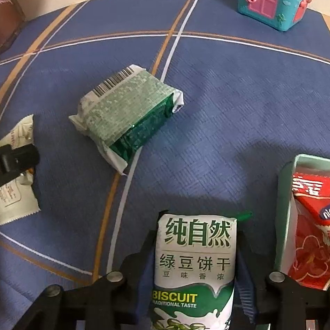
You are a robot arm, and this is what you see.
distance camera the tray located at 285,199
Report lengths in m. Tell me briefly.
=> In camera coordinates, the tray located at 285,199 has a depth of 0.100 m.
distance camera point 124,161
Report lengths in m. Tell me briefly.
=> In camera coordinates, point 124,161 has a depth of 0.141 m.
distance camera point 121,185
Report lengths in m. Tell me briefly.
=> In camera coordinates, point 121,185 has a depth of 0.139 m.
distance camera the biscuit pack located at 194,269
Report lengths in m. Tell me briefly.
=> In camera coordinates, the biscuit pack located at 194,269 has a depth of 0.085 m.
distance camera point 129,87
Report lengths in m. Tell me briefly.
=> In camera coordinates, point 129,87 has a depth of 0.143 m.
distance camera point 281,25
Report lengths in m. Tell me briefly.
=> In camera coordinates, point 281,25 has a depth of 0.181 m.
